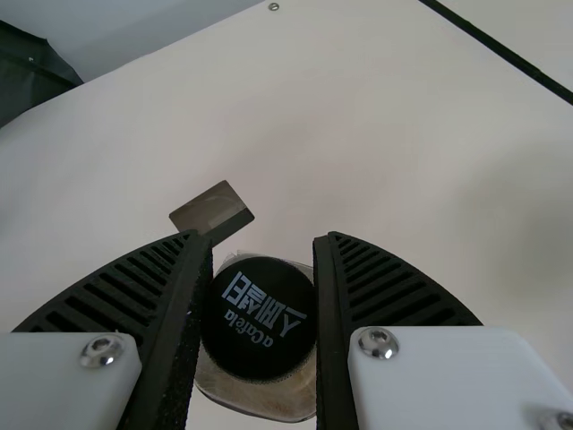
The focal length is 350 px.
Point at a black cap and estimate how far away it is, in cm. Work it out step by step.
Location: (260, 313)
Endpoints: (258, 257), (258, 380)
Size in the image = 380 − 257 = 123 px
Real size ≈ 3.7 cm
Distance = focal length × real size / size in the image = 350 × 3.7 / 123 = 10.5 cm
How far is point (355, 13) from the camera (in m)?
0.442
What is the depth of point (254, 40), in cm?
42.0
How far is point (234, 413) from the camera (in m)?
0.250
